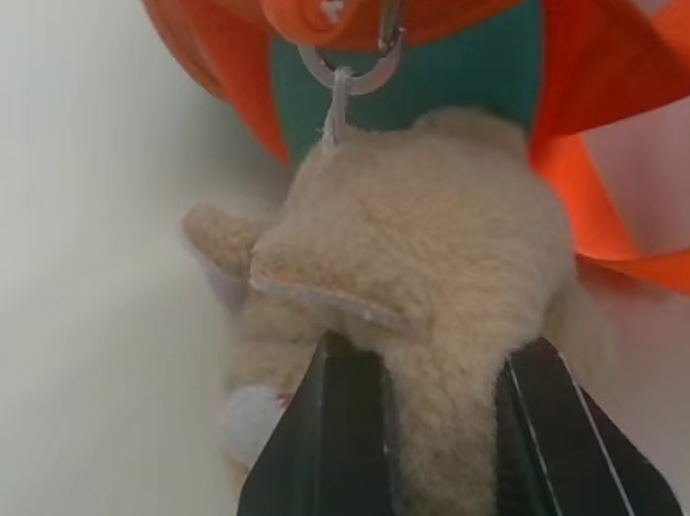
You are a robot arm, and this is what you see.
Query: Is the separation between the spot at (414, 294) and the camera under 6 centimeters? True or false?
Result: False.
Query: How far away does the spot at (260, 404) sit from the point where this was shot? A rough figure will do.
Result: The spot at (260, 404) sits about 9 centimeters away.
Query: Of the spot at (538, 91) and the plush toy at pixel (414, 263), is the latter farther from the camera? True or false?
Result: False.
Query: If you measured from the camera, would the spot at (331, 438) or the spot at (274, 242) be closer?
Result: The spot at (331, 438) is closer.
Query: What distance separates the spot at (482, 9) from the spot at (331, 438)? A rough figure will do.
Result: Estimated: 7 centimeters.
